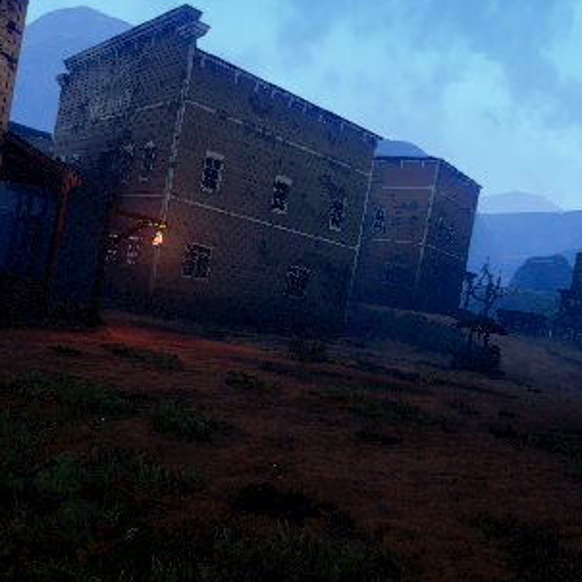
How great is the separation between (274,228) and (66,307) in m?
14.9

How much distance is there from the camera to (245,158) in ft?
91.6

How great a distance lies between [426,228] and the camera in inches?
1758

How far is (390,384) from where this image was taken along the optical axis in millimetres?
14489

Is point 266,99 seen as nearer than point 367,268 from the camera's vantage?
Yes

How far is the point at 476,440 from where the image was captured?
8.82m

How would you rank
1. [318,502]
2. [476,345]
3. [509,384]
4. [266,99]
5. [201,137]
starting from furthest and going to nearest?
[476,345] → [266,99] → [201,137] → [509,384] → [318,502]

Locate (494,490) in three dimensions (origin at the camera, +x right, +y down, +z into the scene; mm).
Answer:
(1961, 1930, 5933)

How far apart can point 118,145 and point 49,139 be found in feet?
77.1

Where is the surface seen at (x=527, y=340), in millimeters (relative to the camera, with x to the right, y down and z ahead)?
(15523, 3300, 40856)

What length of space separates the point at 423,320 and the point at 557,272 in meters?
44.1

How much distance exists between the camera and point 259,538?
360 centimetres

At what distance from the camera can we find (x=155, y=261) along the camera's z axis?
2536 cm

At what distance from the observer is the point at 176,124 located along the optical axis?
2556 cm

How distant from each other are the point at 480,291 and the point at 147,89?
50.4 metres

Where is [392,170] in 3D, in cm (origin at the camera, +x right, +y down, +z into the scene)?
(764, -898, 4699)

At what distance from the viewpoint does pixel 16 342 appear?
35.7 ft

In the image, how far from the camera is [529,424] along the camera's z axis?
11676mm

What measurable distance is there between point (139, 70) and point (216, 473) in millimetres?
27075

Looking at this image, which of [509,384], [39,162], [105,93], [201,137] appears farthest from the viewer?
[105,93]

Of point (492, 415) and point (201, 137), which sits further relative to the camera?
point (201, 137)

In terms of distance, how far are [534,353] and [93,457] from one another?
34242mm

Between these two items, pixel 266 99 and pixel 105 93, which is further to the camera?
pixel 105 93
